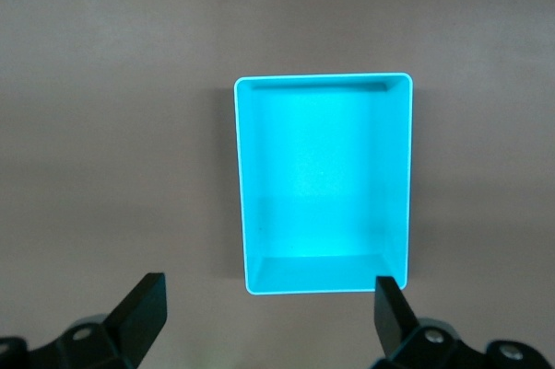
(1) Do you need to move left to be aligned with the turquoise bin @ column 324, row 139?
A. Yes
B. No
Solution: B
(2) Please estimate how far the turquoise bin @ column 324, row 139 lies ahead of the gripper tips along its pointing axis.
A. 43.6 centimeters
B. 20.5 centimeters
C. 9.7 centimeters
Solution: A
